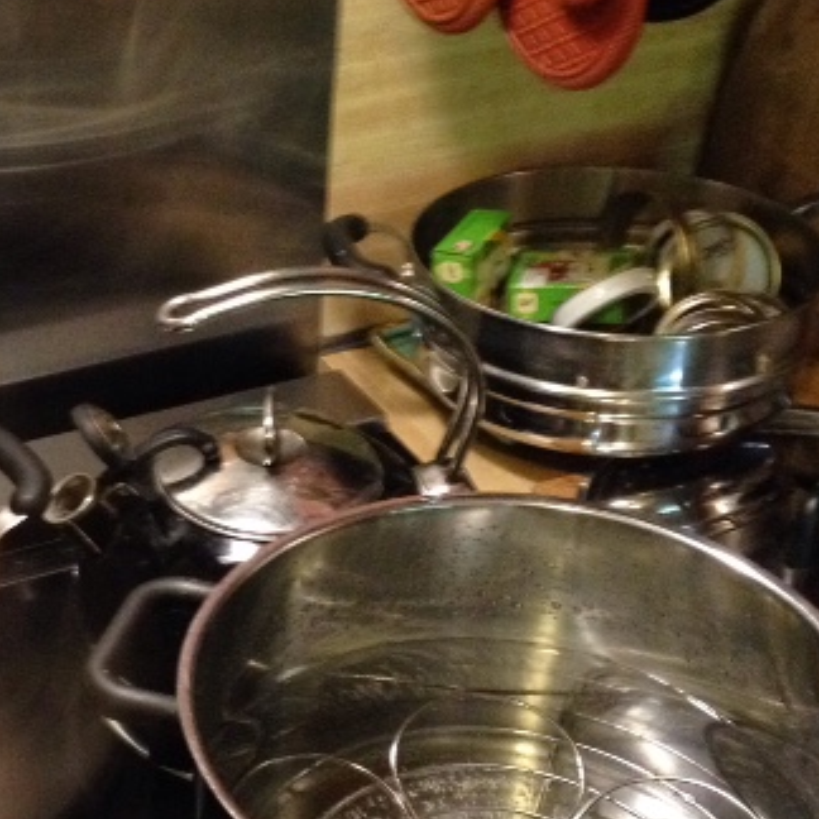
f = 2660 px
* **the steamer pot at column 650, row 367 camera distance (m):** 1.51
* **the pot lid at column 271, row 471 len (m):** 0.13
